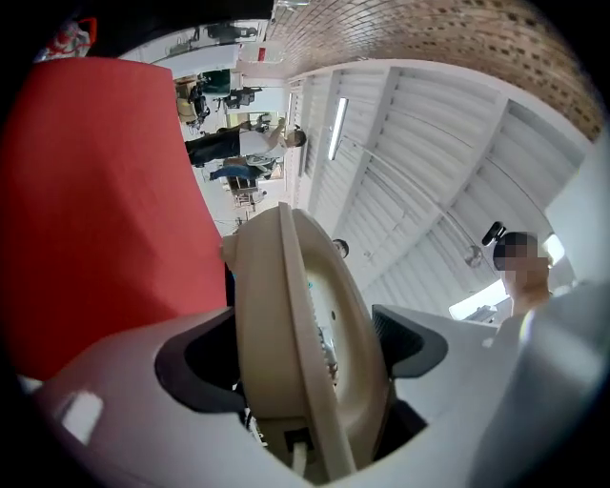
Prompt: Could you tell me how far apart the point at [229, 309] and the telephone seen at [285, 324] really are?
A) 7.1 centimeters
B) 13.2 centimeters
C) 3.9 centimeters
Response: C

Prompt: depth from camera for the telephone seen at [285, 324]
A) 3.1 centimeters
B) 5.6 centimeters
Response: B

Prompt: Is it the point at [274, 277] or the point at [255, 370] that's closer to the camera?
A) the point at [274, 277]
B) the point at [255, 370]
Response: B

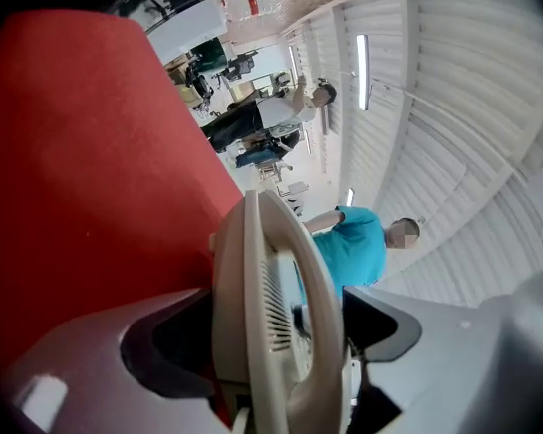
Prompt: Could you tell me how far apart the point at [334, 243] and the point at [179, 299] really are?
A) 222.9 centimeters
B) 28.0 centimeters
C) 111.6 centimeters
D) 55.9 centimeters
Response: C

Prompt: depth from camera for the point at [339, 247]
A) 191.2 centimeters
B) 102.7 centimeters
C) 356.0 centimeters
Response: B

